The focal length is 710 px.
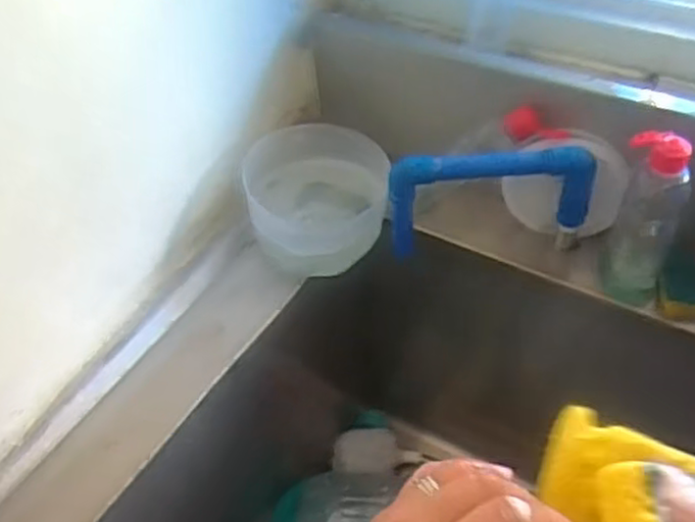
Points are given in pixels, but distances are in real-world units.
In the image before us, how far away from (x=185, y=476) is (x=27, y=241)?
26.5cm

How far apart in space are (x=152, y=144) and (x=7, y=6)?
7.36 inches

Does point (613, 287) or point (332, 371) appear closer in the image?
point (613, 287)

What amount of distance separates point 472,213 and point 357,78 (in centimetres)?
19.1

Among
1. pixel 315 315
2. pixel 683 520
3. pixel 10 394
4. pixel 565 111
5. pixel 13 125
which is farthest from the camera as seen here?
pixel 315 315

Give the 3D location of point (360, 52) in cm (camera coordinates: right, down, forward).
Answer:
(1.3, -21.6, 73.6)

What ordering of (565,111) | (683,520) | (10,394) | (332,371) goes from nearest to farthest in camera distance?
(683,520) < (10,394) < (565,111) < (332,371)

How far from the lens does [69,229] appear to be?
0.547 m

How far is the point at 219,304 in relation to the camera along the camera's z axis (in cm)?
64.1

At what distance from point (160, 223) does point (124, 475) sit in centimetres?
22.4

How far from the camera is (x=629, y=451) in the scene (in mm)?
329

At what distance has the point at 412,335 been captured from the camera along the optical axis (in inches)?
36.30

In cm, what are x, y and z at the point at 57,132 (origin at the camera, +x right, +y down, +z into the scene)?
(-20.7, -9.1, 50.6)

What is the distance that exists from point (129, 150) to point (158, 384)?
196 millimetres

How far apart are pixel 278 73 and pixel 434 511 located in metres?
0.559

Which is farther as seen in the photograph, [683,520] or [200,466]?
[200,466]

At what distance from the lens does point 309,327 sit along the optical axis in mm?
850

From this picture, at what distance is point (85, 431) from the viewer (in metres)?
0.578

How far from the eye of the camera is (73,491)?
54.2 cm

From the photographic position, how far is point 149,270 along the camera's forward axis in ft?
2.151

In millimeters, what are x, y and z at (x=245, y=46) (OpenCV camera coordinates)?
(-97, -203, 673)

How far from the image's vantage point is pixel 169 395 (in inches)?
23.24
